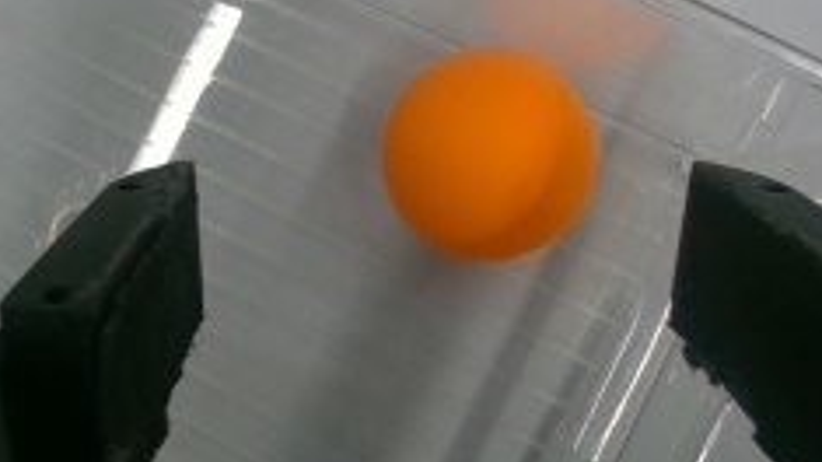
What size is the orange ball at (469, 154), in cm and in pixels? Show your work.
Actual size ≈ 3.9 cm
Edge pixels: (383, 154), (596, 154)
Size in the image = 596 − 383 = 213 px
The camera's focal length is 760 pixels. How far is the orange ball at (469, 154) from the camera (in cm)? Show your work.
Distance from the camera = focal length × actual size / size in the image = 760 × 3.9 / 213 = 13.9 cm
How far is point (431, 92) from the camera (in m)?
0.136
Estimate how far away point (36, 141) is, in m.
0.184
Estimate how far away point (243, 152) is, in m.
0.178
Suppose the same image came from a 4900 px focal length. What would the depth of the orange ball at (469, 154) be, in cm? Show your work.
Distance from the camera = focal length × actual size / size in the image = 4900 × 3.9 / 213 = 89.7 cm
